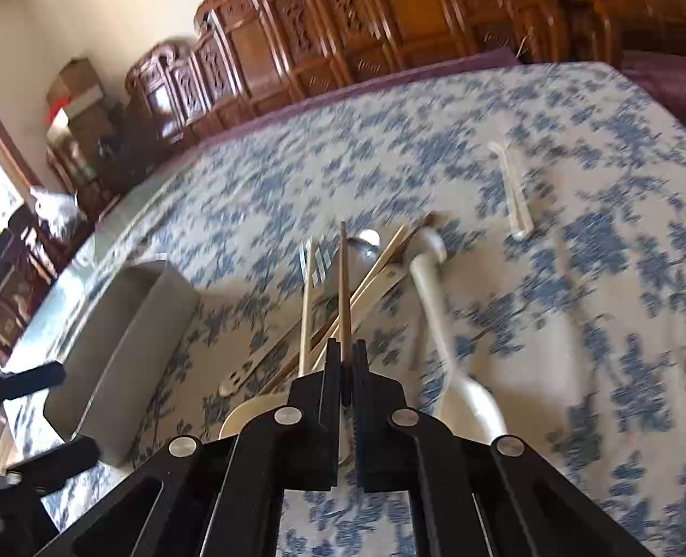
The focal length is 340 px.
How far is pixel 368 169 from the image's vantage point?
368mm

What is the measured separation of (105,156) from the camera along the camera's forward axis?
1.526 meters

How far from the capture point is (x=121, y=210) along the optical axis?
832mm

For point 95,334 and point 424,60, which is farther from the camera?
point 424,60

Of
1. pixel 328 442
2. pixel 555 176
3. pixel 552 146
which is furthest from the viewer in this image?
pixel 552 146

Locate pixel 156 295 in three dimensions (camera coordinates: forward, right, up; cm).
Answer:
(27.0, -16.8, -1.7)

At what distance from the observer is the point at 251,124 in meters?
1.327

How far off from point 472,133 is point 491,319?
0.824 ft

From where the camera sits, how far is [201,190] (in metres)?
0.572

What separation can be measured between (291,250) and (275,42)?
1273mm

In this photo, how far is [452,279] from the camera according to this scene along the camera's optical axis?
8.66 inches

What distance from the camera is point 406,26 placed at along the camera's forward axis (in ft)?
3.070

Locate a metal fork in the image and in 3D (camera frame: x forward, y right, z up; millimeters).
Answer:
(317,262), at (284, -22, 14)

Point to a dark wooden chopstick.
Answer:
(344,293)

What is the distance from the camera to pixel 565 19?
387mm

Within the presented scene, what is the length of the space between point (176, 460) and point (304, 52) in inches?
55.97

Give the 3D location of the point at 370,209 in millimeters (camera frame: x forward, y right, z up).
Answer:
(313, 26, 65)

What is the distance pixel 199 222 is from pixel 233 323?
25.2 centimetres

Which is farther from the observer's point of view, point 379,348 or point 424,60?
point 424,60
